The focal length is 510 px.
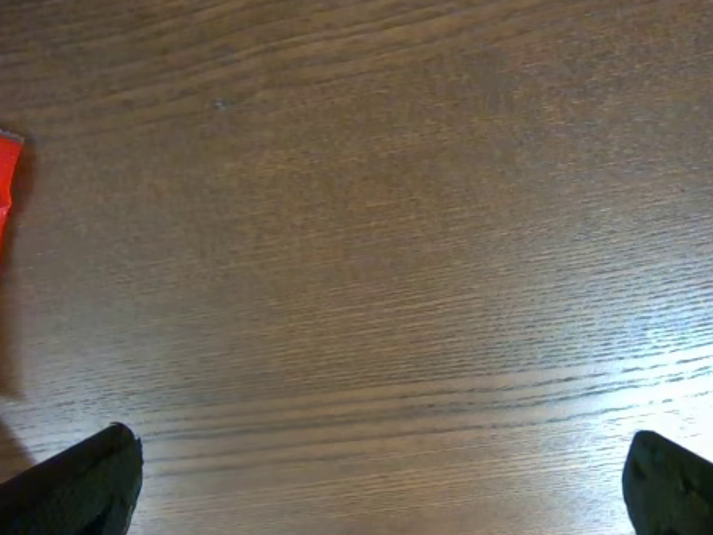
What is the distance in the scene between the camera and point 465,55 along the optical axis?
19.6cm

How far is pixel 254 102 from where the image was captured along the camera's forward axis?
20.9cm

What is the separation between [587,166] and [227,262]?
158 mm

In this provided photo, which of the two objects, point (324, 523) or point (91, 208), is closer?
point (91, 208)

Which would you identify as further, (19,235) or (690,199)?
(19,235)

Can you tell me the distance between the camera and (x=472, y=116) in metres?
0.202

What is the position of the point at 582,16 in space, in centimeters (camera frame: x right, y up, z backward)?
(8.6, 9.6, -18.8)

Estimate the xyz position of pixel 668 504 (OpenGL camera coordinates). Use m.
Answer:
(0.050, -0.038, -0.078)

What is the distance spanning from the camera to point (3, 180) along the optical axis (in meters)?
0.218

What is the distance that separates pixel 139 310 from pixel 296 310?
0.241 feet

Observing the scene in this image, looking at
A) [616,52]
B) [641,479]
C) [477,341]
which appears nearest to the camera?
[641,479]

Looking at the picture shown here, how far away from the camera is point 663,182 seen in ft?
0.659

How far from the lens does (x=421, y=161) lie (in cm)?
20.9

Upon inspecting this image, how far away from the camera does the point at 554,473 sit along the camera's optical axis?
9.53 inches

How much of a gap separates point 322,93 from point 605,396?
185 mm

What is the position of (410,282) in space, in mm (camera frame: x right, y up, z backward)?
(24, -7, -223)

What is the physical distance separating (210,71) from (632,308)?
0.205 metres

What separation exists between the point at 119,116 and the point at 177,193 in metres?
0.038

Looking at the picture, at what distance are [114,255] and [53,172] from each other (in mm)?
43

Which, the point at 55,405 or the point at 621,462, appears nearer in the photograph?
the point at 621,462

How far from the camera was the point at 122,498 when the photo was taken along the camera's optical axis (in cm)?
9.1

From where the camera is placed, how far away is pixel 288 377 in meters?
0.241

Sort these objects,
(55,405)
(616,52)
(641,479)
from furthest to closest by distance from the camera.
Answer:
(55,405)
(616,52)
(641,479)
